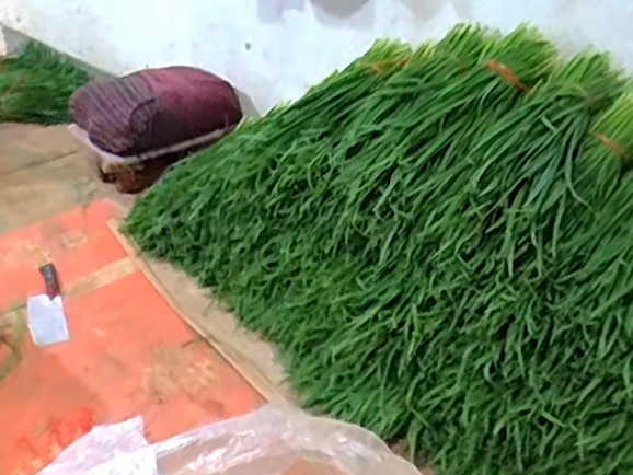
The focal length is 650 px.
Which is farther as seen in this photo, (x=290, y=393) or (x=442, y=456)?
(x=290, y=393)

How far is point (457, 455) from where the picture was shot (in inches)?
40.80

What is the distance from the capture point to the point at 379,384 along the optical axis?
3.501 ft

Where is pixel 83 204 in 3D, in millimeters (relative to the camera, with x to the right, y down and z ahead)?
(-607, -87, 1703)

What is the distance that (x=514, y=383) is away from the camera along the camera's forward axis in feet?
3.180

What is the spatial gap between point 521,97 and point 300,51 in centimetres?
69.6

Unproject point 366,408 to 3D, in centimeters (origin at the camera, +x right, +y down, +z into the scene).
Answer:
(8.3, 28.4, 108.2)

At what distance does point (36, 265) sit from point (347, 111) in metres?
0.786

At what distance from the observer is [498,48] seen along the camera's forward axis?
1144 millimetres

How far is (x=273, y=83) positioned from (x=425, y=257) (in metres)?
0.916

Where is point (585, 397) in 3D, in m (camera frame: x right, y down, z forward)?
(0.388, 0.232, 0.943)

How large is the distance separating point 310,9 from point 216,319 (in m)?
0.756

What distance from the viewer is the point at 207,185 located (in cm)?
135.8

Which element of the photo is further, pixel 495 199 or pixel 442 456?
pixel 442 456

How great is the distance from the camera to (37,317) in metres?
1.315

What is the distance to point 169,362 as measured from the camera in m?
1.232

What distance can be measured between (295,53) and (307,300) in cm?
74.9

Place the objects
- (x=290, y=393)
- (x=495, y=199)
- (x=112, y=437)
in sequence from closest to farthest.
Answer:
1. (x=112, y=437)
2. (x=495, y=199)
3. (x=290, y=393)

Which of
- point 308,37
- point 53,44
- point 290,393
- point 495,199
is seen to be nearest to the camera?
point 495,199

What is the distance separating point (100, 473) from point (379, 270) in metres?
0.651

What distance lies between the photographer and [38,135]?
2.090 meters

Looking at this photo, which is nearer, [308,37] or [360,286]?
[360,286]

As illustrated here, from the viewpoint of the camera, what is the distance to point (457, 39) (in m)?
1.239
